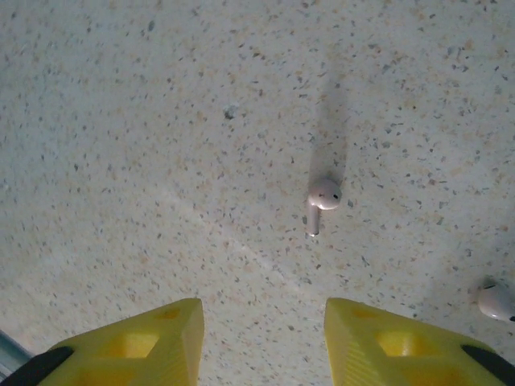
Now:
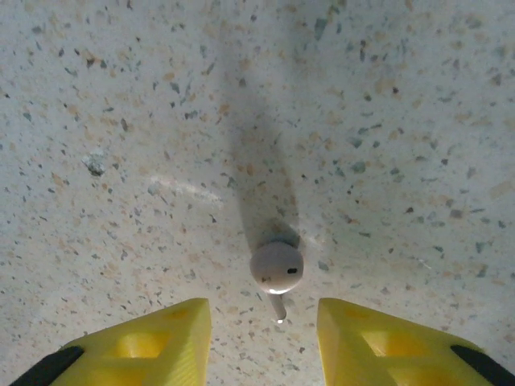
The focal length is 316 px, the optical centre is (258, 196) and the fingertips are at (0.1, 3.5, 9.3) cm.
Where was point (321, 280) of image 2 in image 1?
[346, 213]
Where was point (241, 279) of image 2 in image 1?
[296, 205]
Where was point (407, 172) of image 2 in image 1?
[411, 152]
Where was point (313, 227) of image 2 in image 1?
[351, 176]
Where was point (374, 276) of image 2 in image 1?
[379, 215]
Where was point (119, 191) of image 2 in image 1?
[238, 132]
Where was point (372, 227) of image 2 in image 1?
[385, 182]
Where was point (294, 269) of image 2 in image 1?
[336, 196]
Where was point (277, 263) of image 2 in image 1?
[327, 190]
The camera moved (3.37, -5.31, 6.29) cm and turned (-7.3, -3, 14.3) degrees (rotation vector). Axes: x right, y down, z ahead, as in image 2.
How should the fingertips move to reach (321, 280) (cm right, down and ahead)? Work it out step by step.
Match in image 1: (346, 213)
Lens distortion: small
With the camera's turn undone = (346, 213) rotated by (7.3, 3, -14.3) degrees = (361, 148)
Disparity in y = 148 − 280 = -132 px
Pixels from centre = 148 − 196 = -48 px
Depth = (focal length × move down − pixels from centre × move ahead) ÷ disparity = (316 × (-5.31) − (-48) × 6.29) ÷ (-132) = (-1677.96 − (-301.92)) ÷ (-132) = -1376.04 ÷ (-132) = 10.4 cm
Right of the camera = (x − centre x) × depth ÷ focal length = (321 − 258) × 10.4 ÷ 316 = 2.1 cm
Down from the camera = (y − centre y) × depth ÷ focal length = (280 − 196) × 10.4 ÷ 316 = 2.8 cm
From the fingertips = (right, down, depth) − fingertips = (2.1, 2.8, 10.4) − (0.1, 3.5, 9.3) = (2.0, -0.7, 1.1) cm
Is that point where the fingertips would close? maybe
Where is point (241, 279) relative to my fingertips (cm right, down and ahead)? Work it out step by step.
Match in image 1: (296, 205)
Lens distortion: small
With the camera's turn undone = (296, 205) rotated by (7.3, 3, -14.3) degrees = (309, 153)
Disparity in y = 153 − 279 = -126 px
Pixels from centre = 153 − 196 = -43 px
Depth = (focal length × move down − pixels from centre × move ahead) ÷ disparity = (316 × (-5.31) − (-43) × 6.29) ÷ (-126) = (-1677.96 − (-270.47)) ÷ (-126) = -1407.49 ÷ (-126) = 11.2 cm
Right of the camera = (x − centre x) × depth ÷ focal length = (241 − 258) × 11.2 ÷ 316 = -0.6 cm
Down from the camera = (y − centre y) × depth ÷ focal length = (279 − 196) × 11.2 ÷ 316 = 2.9 cm
From the fingertips = (right, down, depth) − fingertips = (-0.6, 2.9, 11.2) − (0.1, 3.5, 9.3) = (-0.7, -0.6, 1.9) cm
Is that point where the fingertips would close? no
